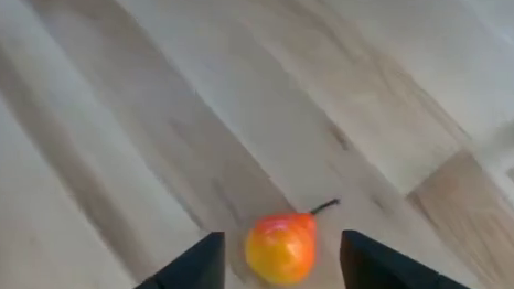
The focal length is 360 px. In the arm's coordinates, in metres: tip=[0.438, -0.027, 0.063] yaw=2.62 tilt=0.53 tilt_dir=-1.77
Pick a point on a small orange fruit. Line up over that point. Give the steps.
Small orange fruit: pixel (281, 238)
Going straight down, the gripper lands at: (299, 240)
Gap right in the picture ≈ -0.007 m
Gap up in the picture ≈ 0.000 m
Picture right, in the arm's axes = (cos(yaw), sin(yaw)) = (cos(2.62), sin(2.62)) = (-0.867, 0.498)
Picture up, in the arm's axes = (-sin(yaw), cos(yaw)) = (-0.498, -0.867)
Move = gap right × picture right + gap up × picture up = -0.007 × (-0.867, 0.498) + 0.000 × (-0.498, -0.867) = (0.006, -0.003) m
Target = tip + move = (0.438, -0.027) + (0.006, -0.003) = (0.444, -0.030) m
Length of the move = √(0.006² + (-0.003)²) = 0.007 m
Lined up already (within 0.02 m)? 0.007 < 0.02, so yes
